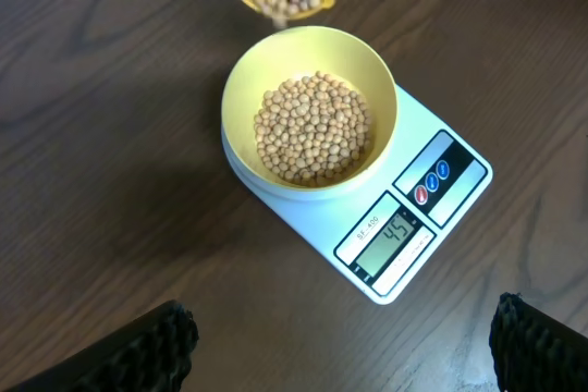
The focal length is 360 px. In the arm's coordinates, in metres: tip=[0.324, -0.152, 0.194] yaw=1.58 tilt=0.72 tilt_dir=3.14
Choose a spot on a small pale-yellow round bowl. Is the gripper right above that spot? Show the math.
Small pale-yellow round bowl: at (243, 137)
Going straight down, the gripper lands at: (339, 302)
Error right in the picture ≈ -0.073 m
Error up in the picture ≈ 0.116 m
Picture right, in the arm's axes = (cos(yaw), sin(yaw)) = (cos(1.58), sin(1.58)) = (-0.009, 1.000)
Picture up, in the arm's axes = (-sin(yaw), cos(yaw)) = (-1.000, -0.009)
Move = error right × picture right + error up × picture up = -0.073 × (-0.009, 1.000) + 0.116 × (-1.000, -0.009) = (-0.115, -0.074) m
Target = tip + move = (0.324, -0.152) + (-0.115, -0.074) = (0.209, -0.226) m
Length of the move = √((-0.115)² + (-0.074)²) = 0.137 m
Lined up (within 0.02 m)? 0.137 ≥ 0.02, so no
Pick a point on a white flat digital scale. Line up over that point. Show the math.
White flat digital scale: at (388, 235)
Going straight down, the gripper lands at: (339, 302)
Error right in the picture ≈ 0.037 m
Error up in the picture ≈ 0.053 m
Picture right, in the arm's axes = (cos(yaw), sin(yaw)) = (cos(1.58), sin(1.58)) = (-0.009, 1.000)
Picture up, in the arm's axes = (-sin(yaw), cos(yaw)) = (-1.000, -0.009)
Move = error right × picture right + error up × picture up = 0.037 × (-0.009, 1.000) + 0.053 × (-1.000, -0.009) = (-0.053, 0.037) m
Target = tip + move = (0.324, -0.152) + (-0.053, 0.037) = (0.271, -0.115) m
Length of the move = √((-0.053)² + 0.037²) = 0.065 m
Lined up before the move (within 0.02 m)? 0.065 ≥ 0.02, so no
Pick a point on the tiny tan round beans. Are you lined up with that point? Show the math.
Tiny tan round beans: at (315, 129)
Going straight down, the gripper lands at: (339, 302)
Error right in the picture ≈ -0.022 m
Error up in the picture ≈ 0.129 m
Picture right, in the arm's axes = (cos(yaw), sin(yaw)) = (cos(1.58), sin(1.58)) = (-0.009, 1.000)
Picture up, in the arm's axes = (-sin(yaw), cos(yaw)) = (-1.000, -0.009)
Move = error right × picture right + error up × picture up = -0.022 × (-0.009, 1.000) + 0.129 × (-1.000, -0.009) = (-0.129, -0.023) m
Target = tip + move = (0.324, -0.152) + (-0.129, -0.023) = (0.195, -0.175) m
Length of the move = √((-0.129)² + (-0.023)²) = 0.131 m
Lined up (within 0.02 m)? 0.131 ≥ 0.02, so no
